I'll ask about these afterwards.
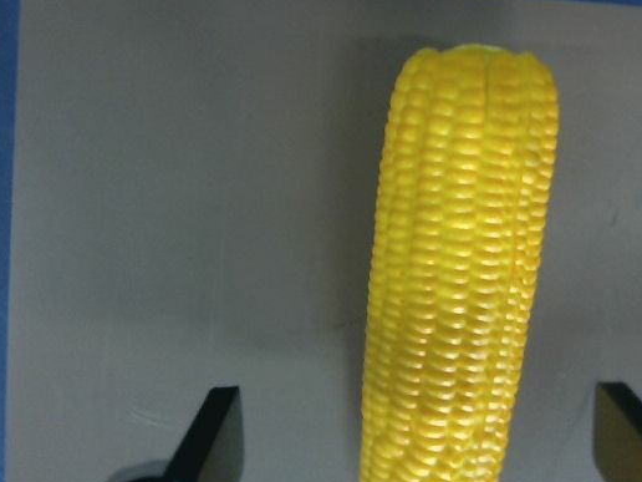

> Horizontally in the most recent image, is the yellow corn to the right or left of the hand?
Right.
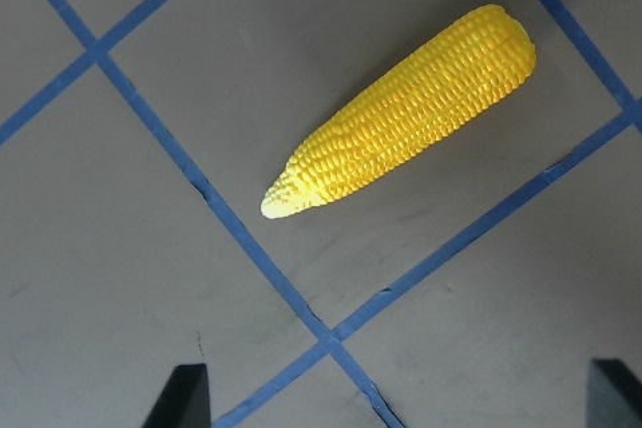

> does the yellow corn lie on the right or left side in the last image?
Right.
